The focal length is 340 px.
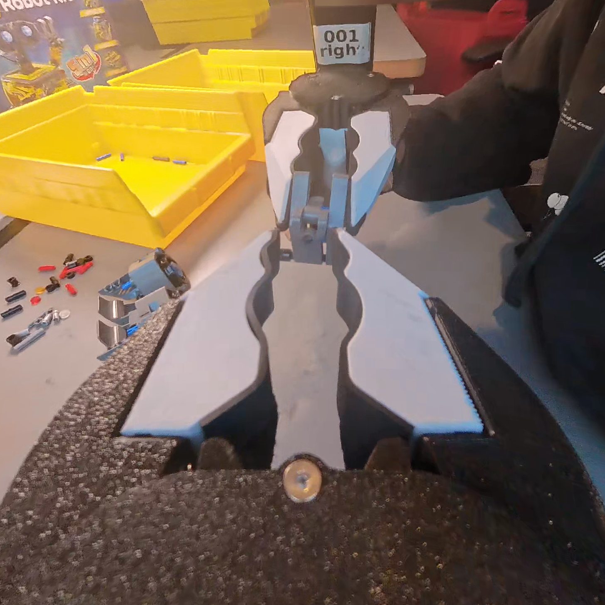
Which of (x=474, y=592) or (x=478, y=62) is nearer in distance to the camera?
(x=474, y=592)

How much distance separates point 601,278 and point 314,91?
0.215m

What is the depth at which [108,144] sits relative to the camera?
0.535 meters

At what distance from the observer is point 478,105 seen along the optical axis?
1.100 feet

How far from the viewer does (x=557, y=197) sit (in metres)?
0.237

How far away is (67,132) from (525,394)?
63.4 cm

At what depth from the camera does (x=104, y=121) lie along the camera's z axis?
50.6 centimetres

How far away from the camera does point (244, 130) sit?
16.98 inches

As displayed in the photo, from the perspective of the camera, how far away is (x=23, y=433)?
249mm

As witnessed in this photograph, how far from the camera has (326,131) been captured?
0.750ft

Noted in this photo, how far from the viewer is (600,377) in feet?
0.621

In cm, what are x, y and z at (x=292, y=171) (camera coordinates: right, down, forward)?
(-0.5, -7.3, 17.6)

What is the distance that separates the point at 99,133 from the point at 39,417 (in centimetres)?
46.6

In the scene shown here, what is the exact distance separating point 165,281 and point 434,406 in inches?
10.25

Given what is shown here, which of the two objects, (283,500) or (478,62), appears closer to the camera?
(283,500)

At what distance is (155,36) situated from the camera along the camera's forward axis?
0.875 m

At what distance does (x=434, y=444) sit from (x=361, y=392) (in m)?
0.016

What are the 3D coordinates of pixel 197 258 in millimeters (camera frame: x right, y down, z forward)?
(-110, -49, 353)

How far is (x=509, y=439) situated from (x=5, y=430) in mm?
313

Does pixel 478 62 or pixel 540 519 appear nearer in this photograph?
pixel 540 519

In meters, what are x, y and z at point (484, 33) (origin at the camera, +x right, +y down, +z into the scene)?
(0.495, -0.737, 0.820)
